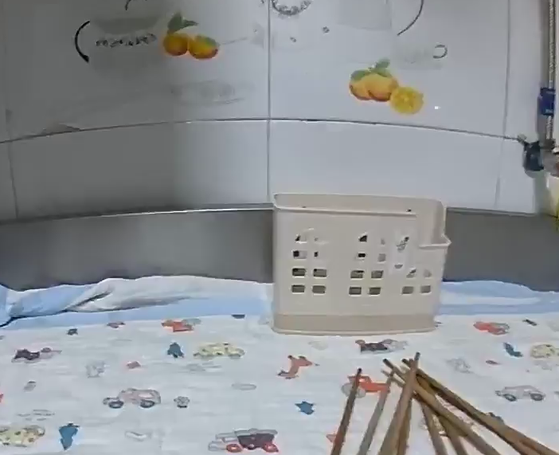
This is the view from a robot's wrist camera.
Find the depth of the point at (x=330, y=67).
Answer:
Looks like 59.4 centimetres.
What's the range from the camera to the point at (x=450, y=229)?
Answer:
About 65.2 centimetres from the camera.
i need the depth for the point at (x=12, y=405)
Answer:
It's roughly 38.4 centimetres from the lens.
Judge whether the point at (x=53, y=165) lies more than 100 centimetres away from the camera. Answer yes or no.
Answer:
No
